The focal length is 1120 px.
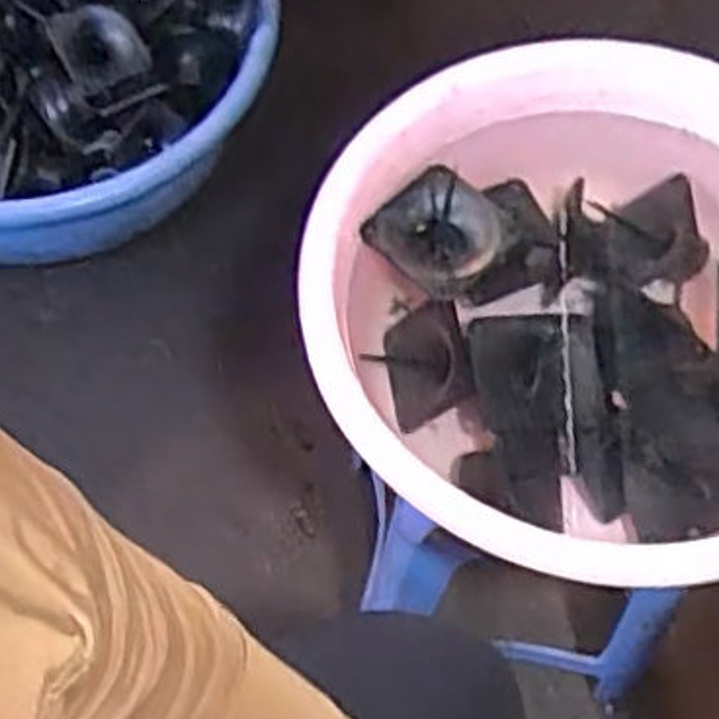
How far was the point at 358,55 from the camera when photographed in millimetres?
1987

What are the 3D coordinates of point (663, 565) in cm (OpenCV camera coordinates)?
(19.3, 13.2, 71.0)

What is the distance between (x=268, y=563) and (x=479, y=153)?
0.643 metres

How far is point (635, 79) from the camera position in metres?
0.921

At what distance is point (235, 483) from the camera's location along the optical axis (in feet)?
4.586

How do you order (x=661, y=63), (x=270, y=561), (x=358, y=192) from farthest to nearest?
(x=270, y=561)
(x=661, y=63)
(x=358, y=192)

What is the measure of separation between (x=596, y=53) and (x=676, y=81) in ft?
0.214

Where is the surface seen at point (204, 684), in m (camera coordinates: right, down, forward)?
(-0.064, 0.135, 0.450)

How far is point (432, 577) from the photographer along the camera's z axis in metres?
0.925

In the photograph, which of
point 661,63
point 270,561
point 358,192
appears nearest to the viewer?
point 358,192

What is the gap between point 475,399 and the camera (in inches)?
33.18

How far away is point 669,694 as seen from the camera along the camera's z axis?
1.216 meters

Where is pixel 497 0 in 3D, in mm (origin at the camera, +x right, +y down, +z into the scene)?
(228, -588, 1999)

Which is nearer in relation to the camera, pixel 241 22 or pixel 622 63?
pixel 622 63

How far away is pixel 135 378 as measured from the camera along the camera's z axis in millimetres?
1437

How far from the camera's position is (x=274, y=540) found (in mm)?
1379

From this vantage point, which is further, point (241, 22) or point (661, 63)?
point (241, 22)

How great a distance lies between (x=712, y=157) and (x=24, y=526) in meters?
0.771

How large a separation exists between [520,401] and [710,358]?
0.499 feet

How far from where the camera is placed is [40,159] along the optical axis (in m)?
1.400

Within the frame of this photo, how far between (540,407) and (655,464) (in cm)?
10.7

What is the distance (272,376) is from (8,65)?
46.5 cm
